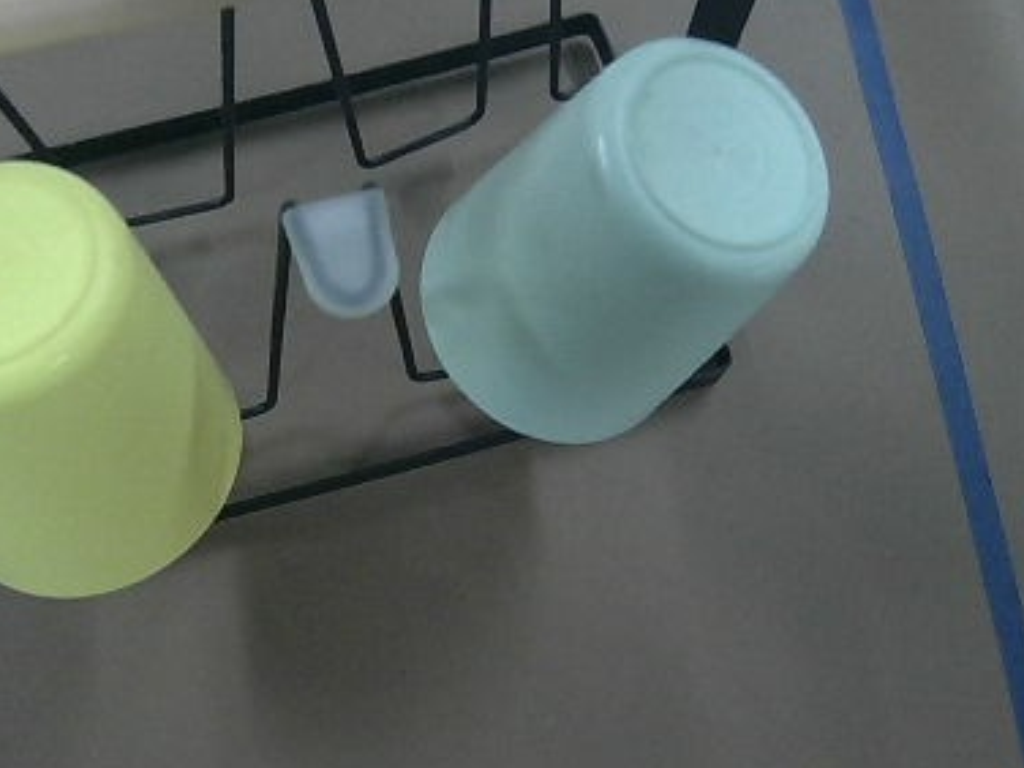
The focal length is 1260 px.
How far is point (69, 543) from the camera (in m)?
0.262
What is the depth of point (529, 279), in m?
0.261
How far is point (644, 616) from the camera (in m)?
0.394
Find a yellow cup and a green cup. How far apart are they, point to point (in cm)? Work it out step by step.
Yellow cup: pixel (50, 379), depth ≈ 23.1 cm
Green cup: pixel (630, 243), depth ≈ 23.7 cm
Offset across the image ≈ 11.0 cm
Depth offset = 23.7 - 23.1 = 0.6 cm
Straight-line distance = sqrt(offset across the image^2 + depth offset^2) = sqrt(11.0^2 + 0.6^2) = 11.0 cm
